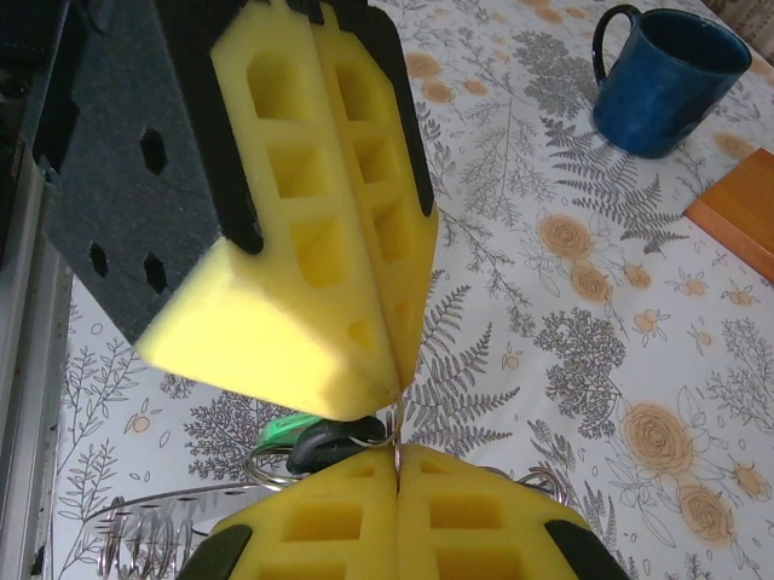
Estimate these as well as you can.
gap between jaw tips and the blue mug located at (665, 79)?
=> Distance from the claw tips to the blue mug located at (665, 79) is estimated at 0.377 metres.
